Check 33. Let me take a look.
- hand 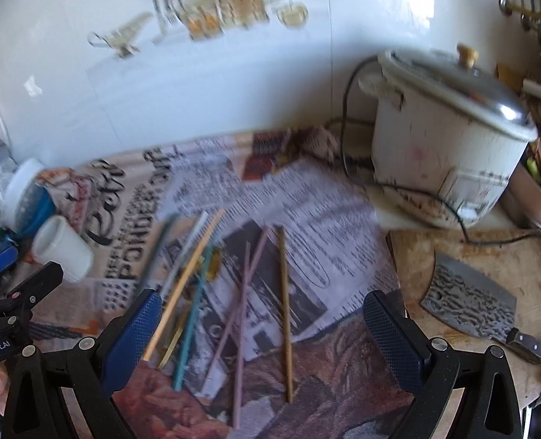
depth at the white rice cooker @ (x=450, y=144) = 7.7 inches
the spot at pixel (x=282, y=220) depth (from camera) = 13.5 inches
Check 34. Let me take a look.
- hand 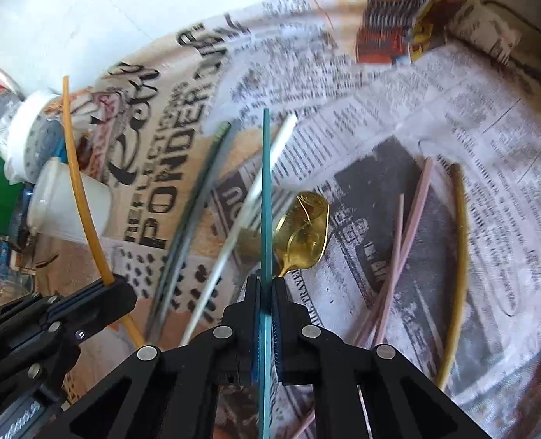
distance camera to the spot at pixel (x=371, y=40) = 6.9 inches
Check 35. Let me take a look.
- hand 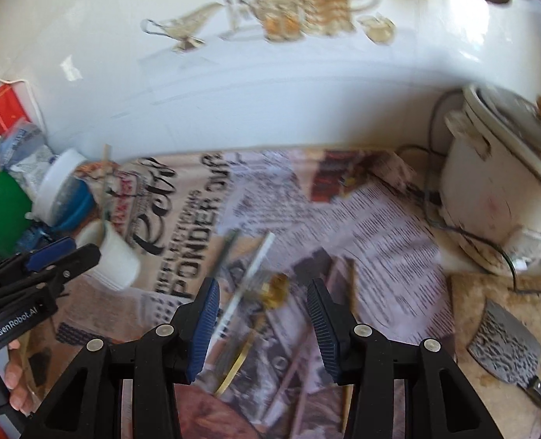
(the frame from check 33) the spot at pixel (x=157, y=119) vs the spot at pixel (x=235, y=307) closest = the spot at pixel (x=235, y=307)
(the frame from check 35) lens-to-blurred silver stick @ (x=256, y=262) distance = 13.1 inches
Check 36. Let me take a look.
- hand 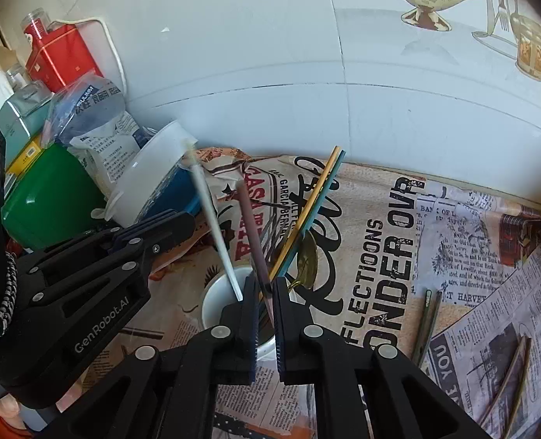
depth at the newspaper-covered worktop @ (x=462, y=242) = 10.1 inches
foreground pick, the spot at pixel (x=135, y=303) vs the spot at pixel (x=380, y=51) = the spot at pixel (x=135, y=303)
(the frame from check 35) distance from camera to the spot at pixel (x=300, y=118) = 14.6 inches
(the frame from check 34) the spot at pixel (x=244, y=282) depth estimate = 6.1 inches
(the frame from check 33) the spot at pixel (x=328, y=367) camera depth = 8.6 inches
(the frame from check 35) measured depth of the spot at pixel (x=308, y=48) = 10.8 inches
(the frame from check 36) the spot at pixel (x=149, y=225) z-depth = 5.3 inches
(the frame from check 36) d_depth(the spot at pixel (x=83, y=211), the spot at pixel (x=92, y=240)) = 8.0 inches
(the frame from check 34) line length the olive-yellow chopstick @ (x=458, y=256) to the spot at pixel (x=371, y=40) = 8.3 inches
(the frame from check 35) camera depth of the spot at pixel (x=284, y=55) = 11.3 inches
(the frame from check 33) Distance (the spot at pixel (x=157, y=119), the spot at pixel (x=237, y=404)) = 18.6 inches
